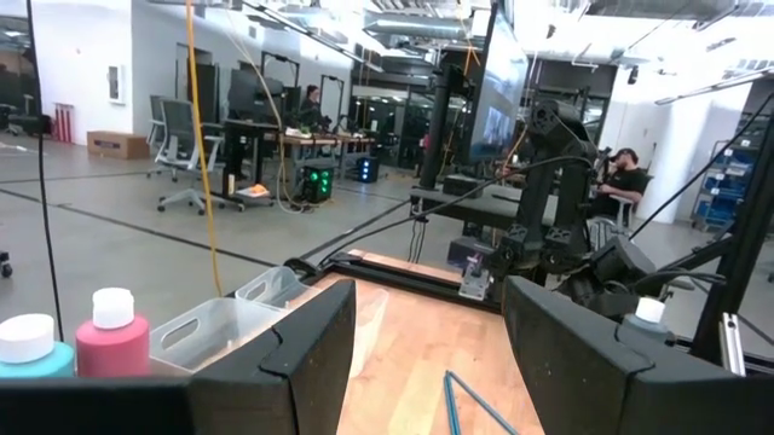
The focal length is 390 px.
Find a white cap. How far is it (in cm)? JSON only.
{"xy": [28, 328], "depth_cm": 26.5}
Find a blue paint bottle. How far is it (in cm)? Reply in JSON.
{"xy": [36, 357], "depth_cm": 26.4}
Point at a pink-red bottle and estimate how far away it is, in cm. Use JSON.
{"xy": [111, 337], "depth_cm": 30.9}
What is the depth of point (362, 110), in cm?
601.1
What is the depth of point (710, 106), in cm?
525.8
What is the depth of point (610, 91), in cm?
562.1
